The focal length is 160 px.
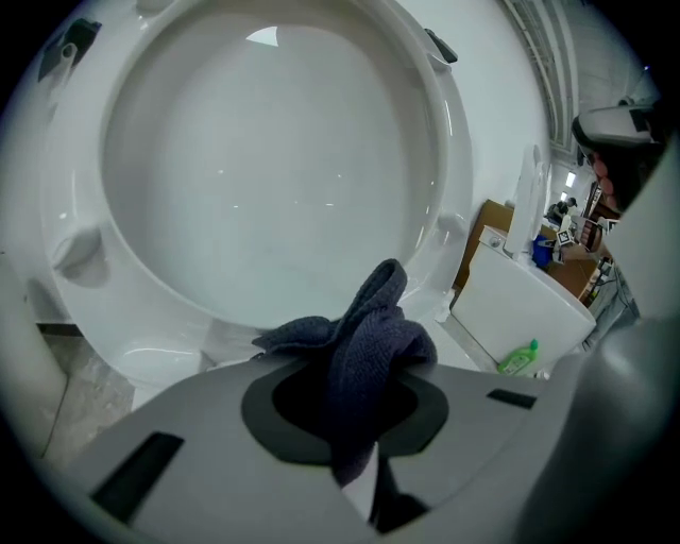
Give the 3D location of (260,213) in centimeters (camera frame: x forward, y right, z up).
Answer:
(10.8, -5.9, 4.1)

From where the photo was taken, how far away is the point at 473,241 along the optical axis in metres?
0.885

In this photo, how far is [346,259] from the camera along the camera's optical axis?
0.493ft

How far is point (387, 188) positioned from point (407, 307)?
0.127 meters

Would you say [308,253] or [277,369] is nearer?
[277,369]

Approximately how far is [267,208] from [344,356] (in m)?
0.113

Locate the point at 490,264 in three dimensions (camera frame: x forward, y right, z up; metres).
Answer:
(0.558, 0.664, 0.020)

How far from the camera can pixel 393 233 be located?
162 mm

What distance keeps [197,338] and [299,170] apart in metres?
0.161

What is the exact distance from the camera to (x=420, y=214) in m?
0.164

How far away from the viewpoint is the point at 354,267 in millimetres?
156

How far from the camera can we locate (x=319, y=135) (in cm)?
10.0

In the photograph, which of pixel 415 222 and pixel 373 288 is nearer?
pixel 373 288

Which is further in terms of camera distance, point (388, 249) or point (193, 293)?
point (388, 249)

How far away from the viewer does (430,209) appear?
6.61 inches

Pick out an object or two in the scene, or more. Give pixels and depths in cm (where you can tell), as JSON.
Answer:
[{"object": "raised toilet seat", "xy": [453, 181]}, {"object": "dark blue cloth", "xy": [368, 340], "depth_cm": 8.0}]

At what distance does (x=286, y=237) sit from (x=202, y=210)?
0.065 m

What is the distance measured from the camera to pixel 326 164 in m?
0.115
